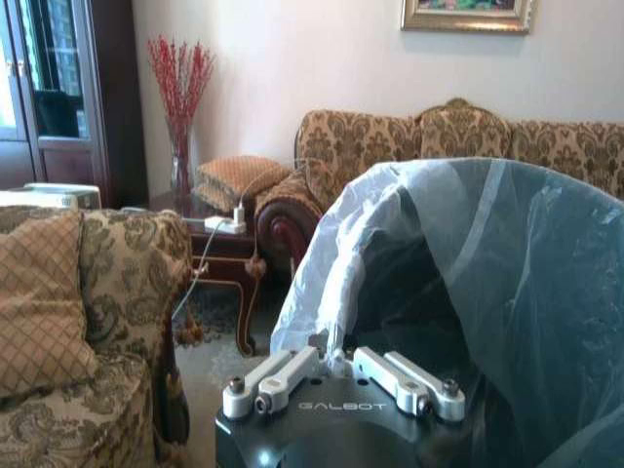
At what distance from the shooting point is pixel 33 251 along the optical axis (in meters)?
0.818

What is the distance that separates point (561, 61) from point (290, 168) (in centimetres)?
182.1

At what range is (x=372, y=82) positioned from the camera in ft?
6.904

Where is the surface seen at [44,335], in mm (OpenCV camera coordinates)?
(-626, 176, 716)

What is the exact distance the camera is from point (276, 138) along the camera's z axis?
2.184 metres

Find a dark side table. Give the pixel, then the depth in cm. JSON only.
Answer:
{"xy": [230, 249], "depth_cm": 146.3}

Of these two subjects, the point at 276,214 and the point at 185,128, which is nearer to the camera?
the point at 276,214

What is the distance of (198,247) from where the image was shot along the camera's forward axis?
4.828ft

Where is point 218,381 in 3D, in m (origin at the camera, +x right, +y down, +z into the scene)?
(-0.428, 0.482, 1.363)

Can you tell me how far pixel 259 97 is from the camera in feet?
7.047

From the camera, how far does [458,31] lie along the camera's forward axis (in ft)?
6.701

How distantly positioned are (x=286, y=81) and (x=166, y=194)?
98.2 cm

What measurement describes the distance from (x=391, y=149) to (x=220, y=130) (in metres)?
1.168

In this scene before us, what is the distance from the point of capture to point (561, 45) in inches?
79.45

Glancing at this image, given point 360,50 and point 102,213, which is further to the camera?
point 360,50

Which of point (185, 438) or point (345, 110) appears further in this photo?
point (345, 110)

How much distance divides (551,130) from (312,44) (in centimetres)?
150.7

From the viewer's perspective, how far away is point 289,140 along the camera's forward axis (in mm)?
2181
